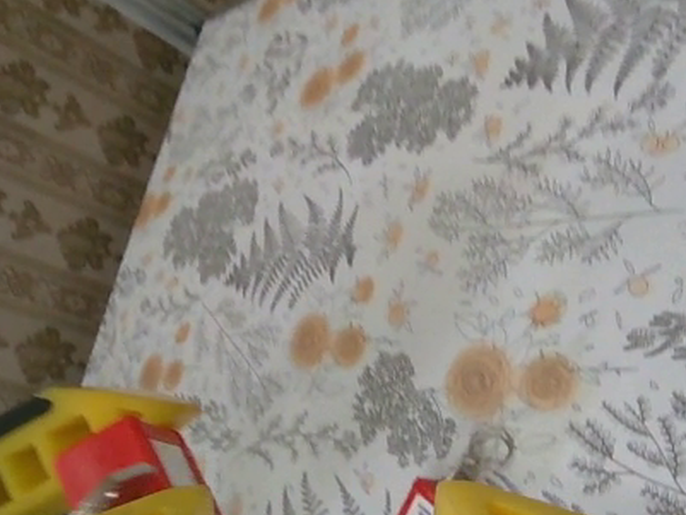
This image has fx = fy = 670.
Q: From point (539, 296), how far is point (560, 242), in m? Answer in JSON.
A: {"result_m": 0.032}
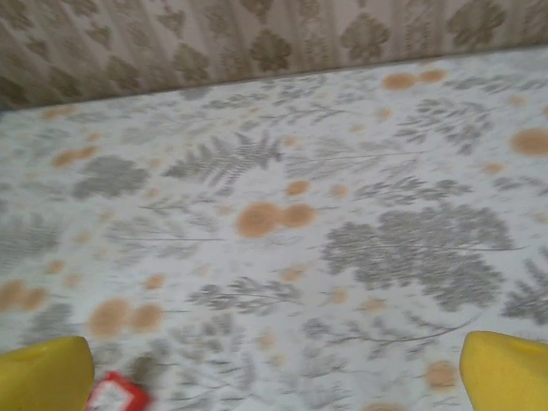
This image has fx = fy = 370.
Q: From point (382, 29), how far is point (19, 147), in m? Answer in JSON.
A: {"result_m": 0.617}
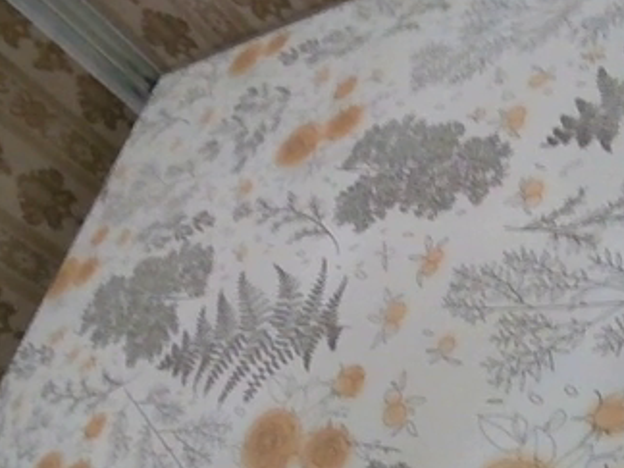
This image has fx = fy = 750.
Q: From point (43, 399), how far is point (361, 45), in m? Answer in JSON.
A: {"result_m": 0.377}
